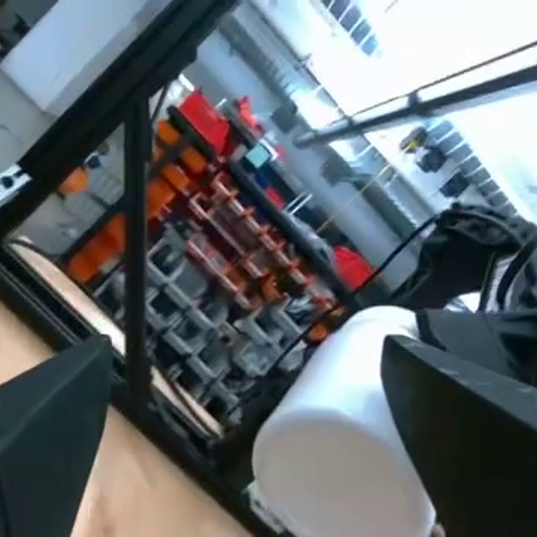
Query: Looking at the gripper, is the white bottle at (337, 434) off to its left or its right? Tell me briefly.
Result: My answer: right.
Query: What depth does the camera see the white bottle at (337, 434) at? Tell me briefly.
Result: The depth is 0.120 meters.
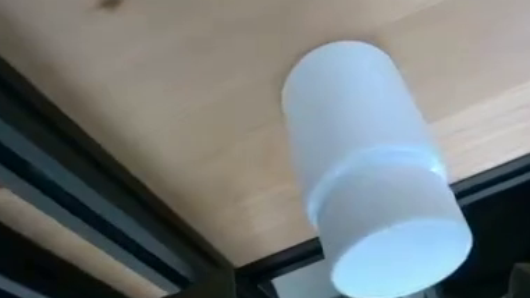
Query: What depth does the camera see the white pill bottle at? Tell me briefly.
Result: The depth is 0.119 meters.
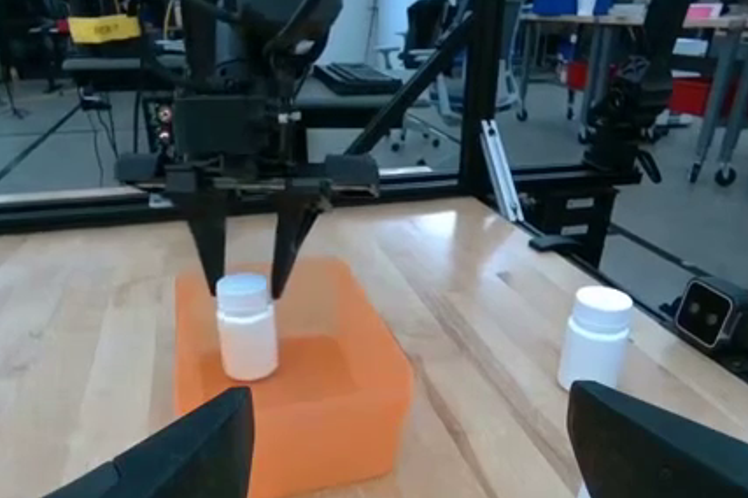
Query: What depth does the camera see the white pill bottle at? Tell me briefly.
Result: The depth is 0.384 meters.
